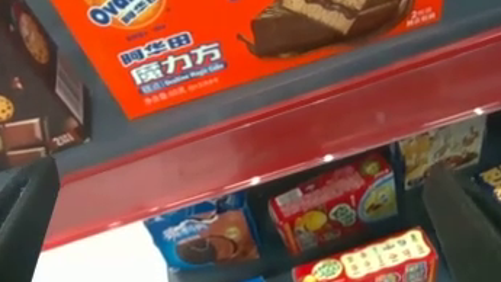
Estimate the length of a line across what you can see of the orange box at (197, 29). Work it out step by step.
Real span: about 15.1 cm
Endpoints: (70, 29), (408, 29)
Span in pixels = 408 - 70 = 338 px
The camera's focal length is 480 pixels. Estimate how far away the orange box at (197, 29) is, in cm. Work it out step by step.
Depth = focal length * real span / span in pixels = 480 * 15.1 / 338 = 21.4 cm
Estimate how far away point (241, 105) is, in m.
0.229
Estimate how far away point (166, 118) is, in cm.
23.8
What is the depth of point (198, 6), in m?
0.198
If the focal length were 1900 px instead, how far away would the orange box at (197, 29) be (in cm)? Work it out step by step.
Depth = focal length * real span / span in pixels = 1900 * 15.1 / 338 = 84.9 cm
